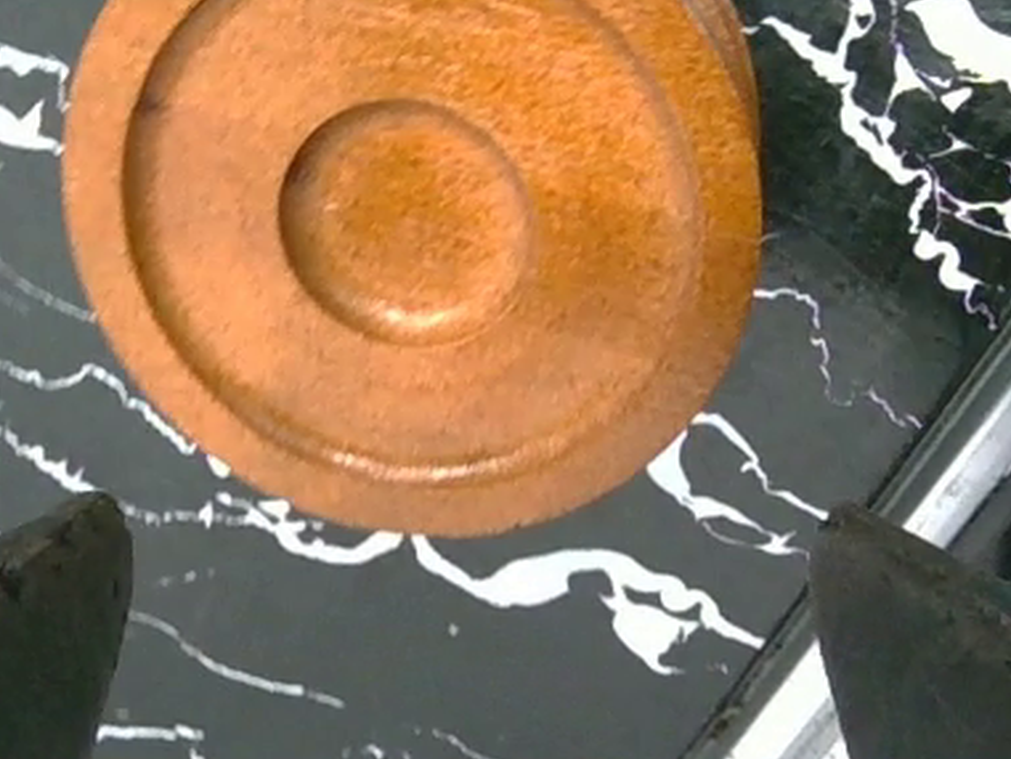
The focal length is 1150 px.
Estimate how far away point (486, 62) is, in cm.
16.6
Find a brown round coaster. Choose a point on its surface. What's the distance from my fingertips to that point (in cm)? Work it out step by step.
Where the fingertips would meet: at (467, 517), depth: about 14.9 cm
Brown round coaster: at (409, 163), depth: about 17.8 cm
Ahead = object depth - fingertip depth = 17.8 - 14.9 = 2.9 cm
Right of the fingertips: about -0.9 cm
Down from the fingertips: about -5.1 cm
Distance = sqrt(ahead^2 + right^2 + down^2) = sqrt(2.9^2 + (-0.9)^2 + (-5.1)^2) = 5.9 cm
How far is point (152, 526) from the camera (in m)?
0.25
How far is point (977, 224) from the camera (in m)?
0.20
